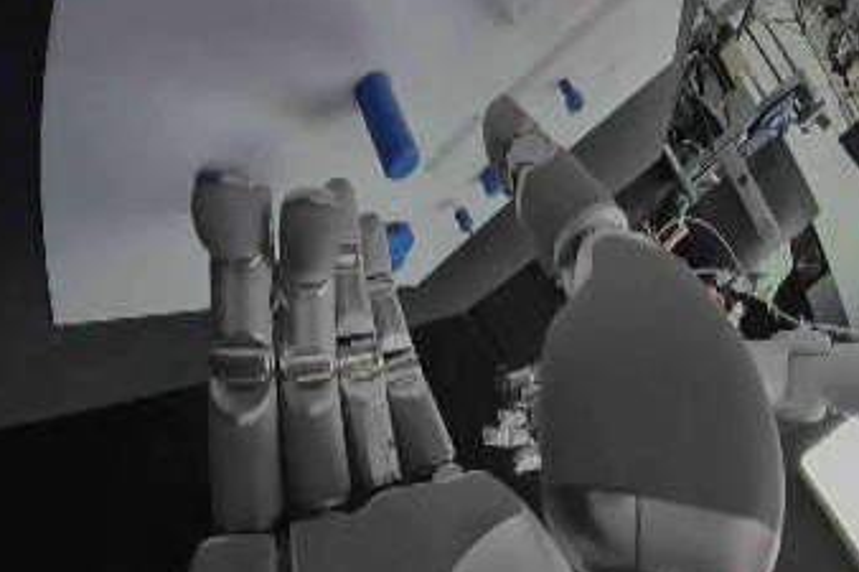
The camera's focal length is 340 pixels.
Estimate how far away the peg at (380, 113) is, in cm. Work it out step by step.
Real size ≈ 4.6 cm
Opposite edges: (365, 74), (407, 177)
Size in pixels = √((407 - 365)² + (177 - 74)²) = 111 px
Depth = focal length × real size / size in pixels = 340 × 4.6 / 111 = 14.1 cm
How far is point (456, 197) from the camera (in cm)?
30.8
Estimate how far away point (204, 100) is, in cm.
10.9
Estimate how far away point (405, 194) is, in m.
0.258
